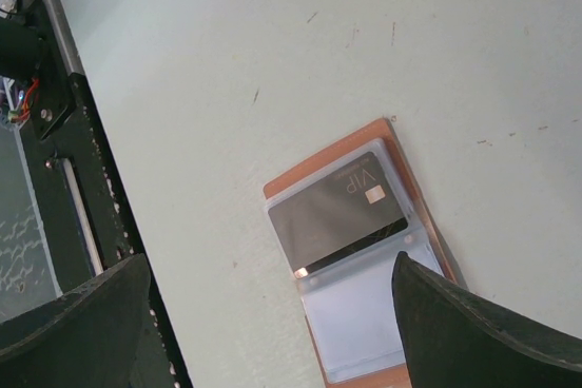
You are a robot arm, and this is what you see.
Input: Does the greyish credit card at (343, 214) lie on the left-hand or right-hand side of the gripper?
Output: Right
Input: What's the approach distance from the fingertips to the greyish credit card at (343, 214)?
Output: Around 0.105 m
